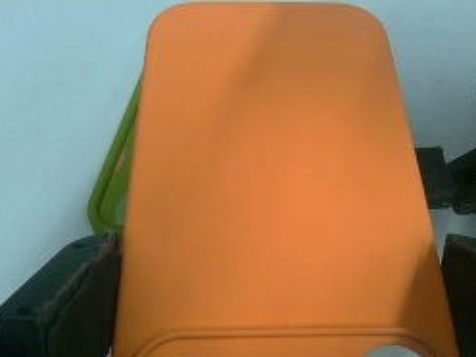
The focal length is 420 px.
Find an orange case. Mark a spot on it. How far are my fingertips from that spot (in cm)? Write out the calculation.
Where the fingertips would meet: at (279, 258), depth: about 11.4 cm
Orange case: at (281, 273), depth: about 8.5 cm
Forward = object depth - fingertip depth = 8.5 - 11.4 = -2.9 cm
Right of the fingertips: about -0.2 cm
Down from the fingertips: about 0.1 cm
Straight-line distance = sqrt(forward^2 + right^2 + down^2) = sqrt((-2.9)^2 + (-0.2)^2 + 0.1^2) = 2.9 cm
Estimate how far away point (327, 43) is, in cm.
11.4
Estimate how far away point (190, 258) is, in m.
0.086
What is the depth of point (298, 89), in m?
0.105
